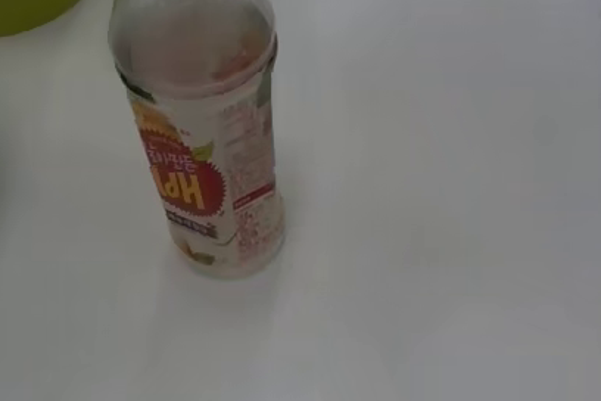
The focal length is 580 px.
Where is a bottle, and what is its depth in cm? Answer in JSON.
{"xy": [199, 92], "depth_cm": 22.2}
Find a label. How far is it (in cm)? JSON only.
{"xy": [205, 183], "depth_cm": 26.5}
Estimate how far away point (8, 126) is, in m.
0.408
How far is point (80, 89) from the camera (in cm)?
42.6
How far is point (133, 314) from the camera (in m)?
0.333
